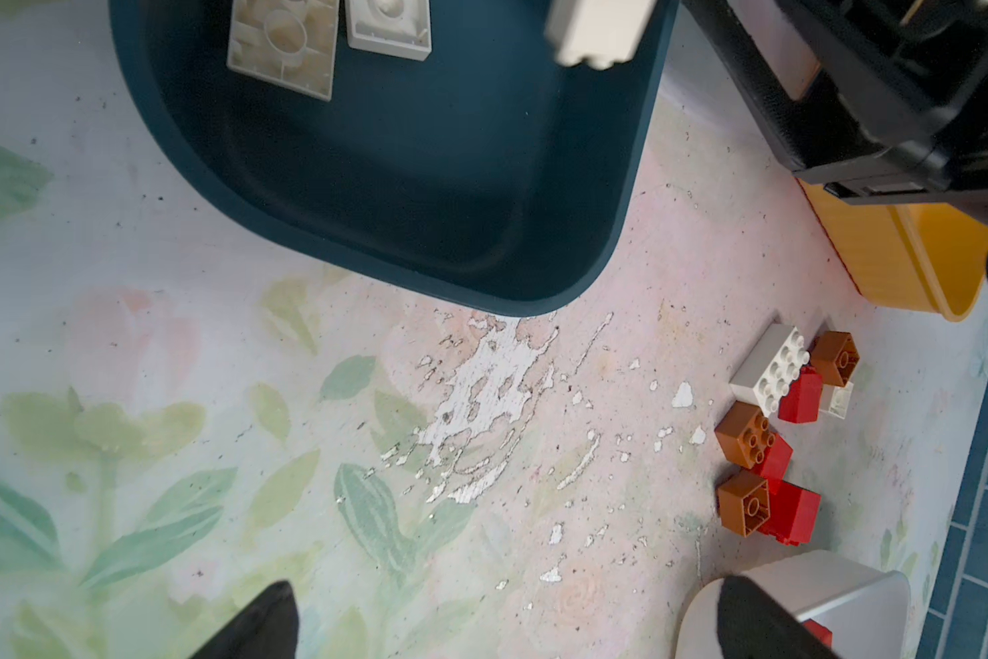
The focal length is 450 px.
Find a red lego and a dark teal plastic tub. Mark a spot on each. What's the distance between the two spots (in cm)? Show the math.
Red lego: at (797, 411), depth ~ 35.9 cm
Dark teal plastic tub: at (453, 182), depth ~ 20.8 cm
Gap in the image plane ~ 28.6 cm
Depth gap = 35.9 - 20.8 = 15.1 cm
Distance = sqrt(gap in the image plane**2 + depth gap**2) = sqrt(28.6**2 + 15.1**2) = 32.3 cm
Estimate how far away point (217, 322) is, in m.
0.172
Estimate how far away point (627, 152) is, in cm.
18.2
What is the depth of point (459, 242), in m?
0.212
